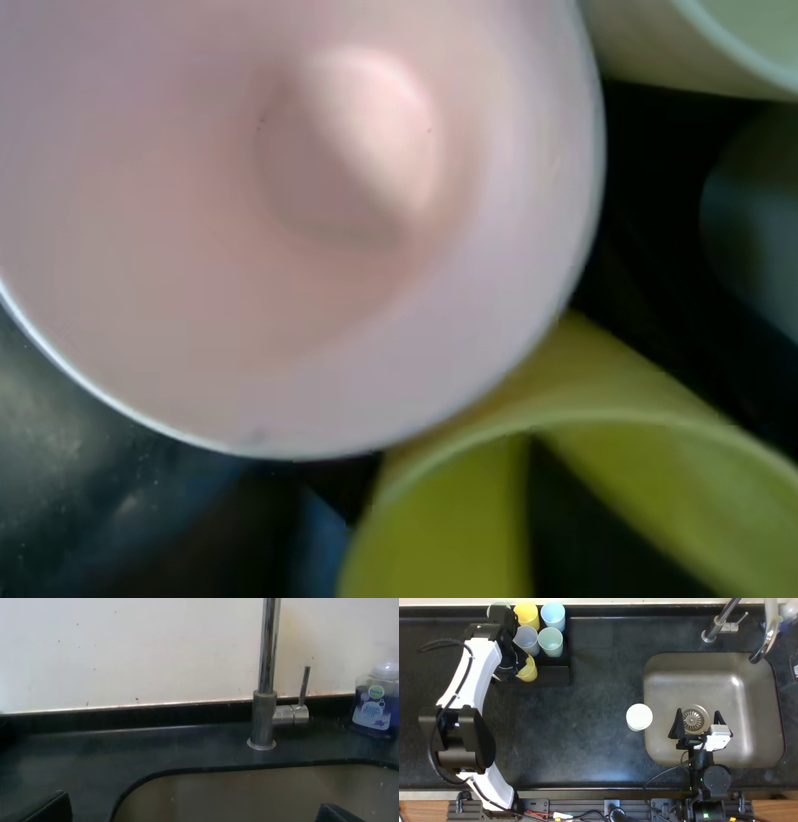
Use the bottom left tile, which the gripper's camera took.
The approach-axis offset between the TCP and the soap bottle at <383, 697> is 31.4 centimeters.
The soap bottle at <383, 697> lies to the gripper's right.
